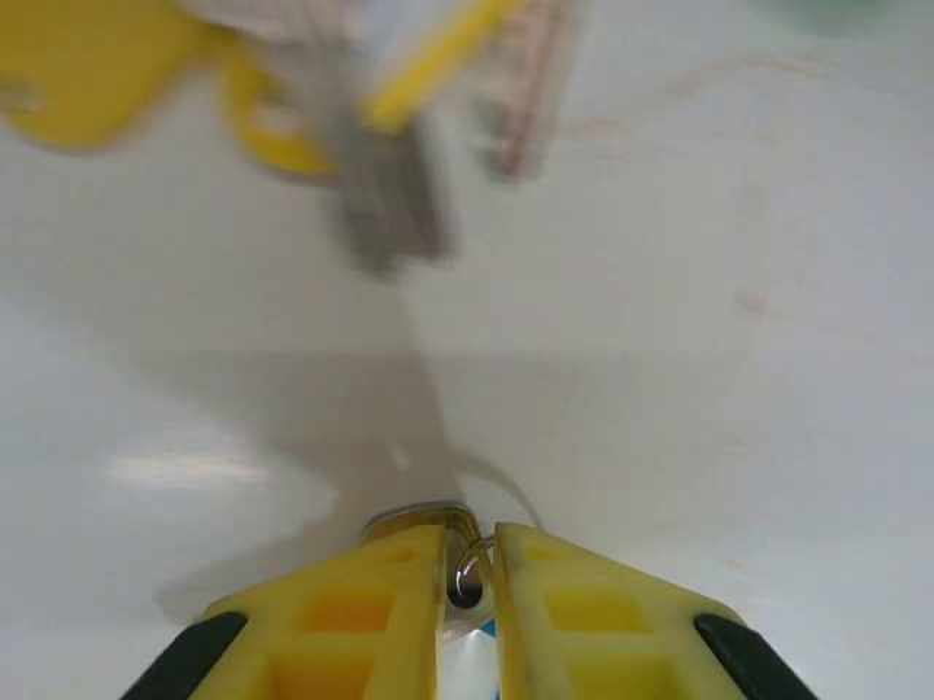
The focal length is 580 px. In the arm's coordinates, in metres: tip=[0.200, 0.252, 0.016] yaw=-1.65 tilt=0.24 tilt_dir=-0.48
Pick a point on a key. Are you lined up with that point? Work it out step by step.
Key: at (464, 576)
Going straight down, the gripper lands at: (472, 554)
Error right in the picture ~ -0.001 m
Error up in the picture ~ -0.002 m
Picture right, in the arm's axes = (cos(yaw), sin(yaw)) = (cos(-1.65), sin(-1.65)) = (-0.079, -0.997)
Picture up, in the arm's axes = (-sin(yaw), cos(yaw)) = (0.997, -0.079)
Move = error right * picture right + error up * picture up = -0.001 * (-0.079, -0.997) + (-0.002) * (0.997, -0.079) = (-0.002, 0.001) m
Goal = tip + move = (0.200, 0.252) + (-0.002, 0.001) = (0.198, 0.253) m
Length of the move = sqrt((-0.002)**2 + 0.001**2) = 0.002 m
Lined up (within 0.02 m)? 0.002 < 0.02, so yes
